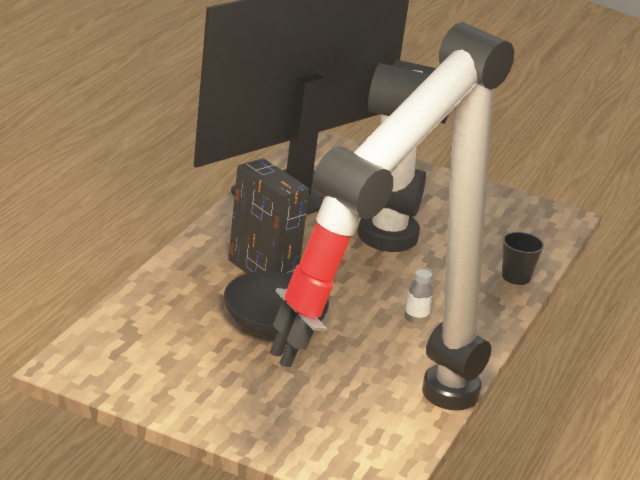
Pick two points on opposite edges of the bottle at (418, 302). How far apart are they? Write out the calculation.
Actual size ≈ 10.5 cm
Edge pixels: (415, 323), (424, 270)
Apparent size = √((424 - 415)² + (323 - 270)²) = 54 px
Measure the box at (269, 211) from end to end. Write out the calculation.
Actual size ≈ 19.9 cm
Edge pixels: (264, 270), (274, 165)
Apparent size = √((274 - 264)² + (270 - 165)²) = 105 px
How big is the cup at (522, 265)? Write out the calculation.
Actual size ≈ 10.7 cm
Edge pixels: (521, 284), (524, 232)
Apparent size = √((524 - 521)² + (284 - 232)²) = 52 px
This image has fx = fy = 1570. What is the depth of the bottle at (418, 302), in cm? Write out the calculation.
Distance = focal length × actual size / apparent size = 1570 × 10.5 / 54 = 305.3 cm
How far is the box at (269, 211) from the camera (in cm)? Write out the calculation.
Distance = focal length × actual size / apparent size = 1570 × 19.9 / 105 = 297.6 cm
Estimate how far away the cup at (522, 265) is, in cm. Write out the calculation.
Distance = focal length × actual size / apparent size = 1570 × 10.7 / 52 = 323.1 cm
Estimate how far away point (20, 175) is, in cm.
469.2
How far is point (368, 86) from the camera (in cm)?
333.4
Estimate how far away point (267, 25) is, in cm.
304.6
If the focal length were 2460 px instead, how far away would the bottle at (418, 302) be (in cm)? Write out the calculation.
Distance = focal length × actual size / apparent size = 2460 × 10.5 / 54 = 478.3 cm
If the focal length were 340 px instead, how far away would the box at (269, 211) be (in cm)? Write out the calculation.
Distance = focal length × actual size / apparent size = 340 × 19.9 / 105 = 64.4 cm
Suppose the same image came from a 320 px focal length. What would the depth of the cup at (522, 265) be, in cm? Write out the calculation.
Distance = focal length × actual size / apparent size = 320 × 10.7 / 52 = 65.8 cm
